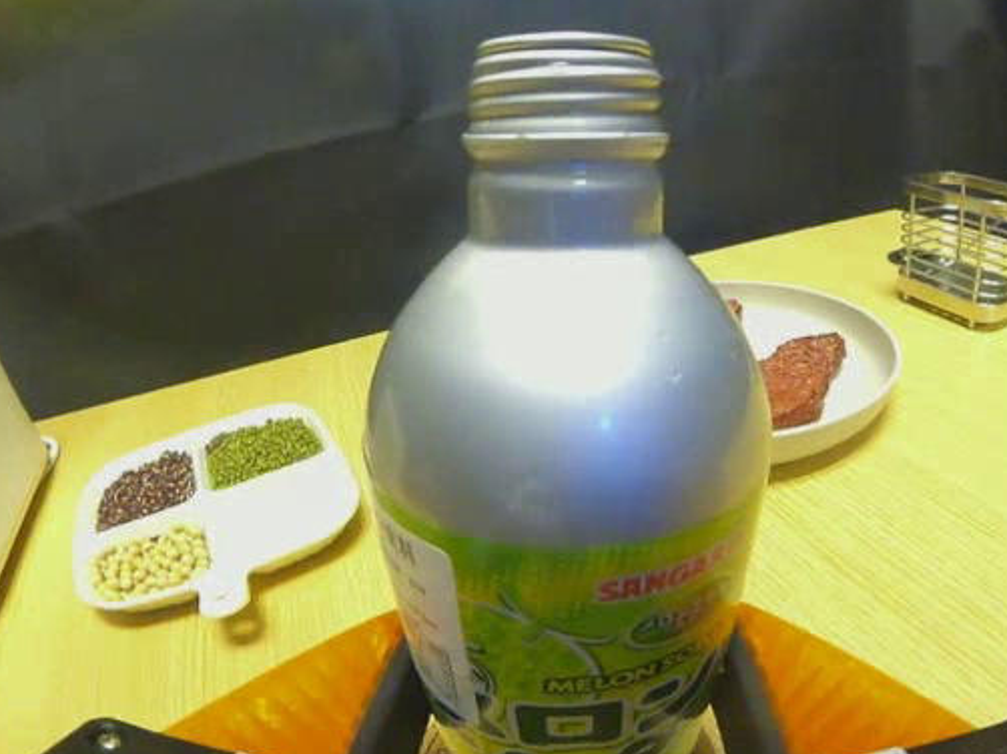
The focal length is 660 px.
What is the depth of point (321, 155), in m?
0.489
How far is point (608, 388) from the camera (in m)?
0.080
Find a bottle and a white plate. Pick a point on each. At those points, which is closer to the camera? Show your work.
Bottle: pixel (566, 402), depth ≈ 7.9 cm
White plate: pixel (789, 311), depth ≈ 43.6 cm
Comparison: 7.9 < 43.6
Closer: bottle
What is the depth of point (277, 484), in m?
0.303
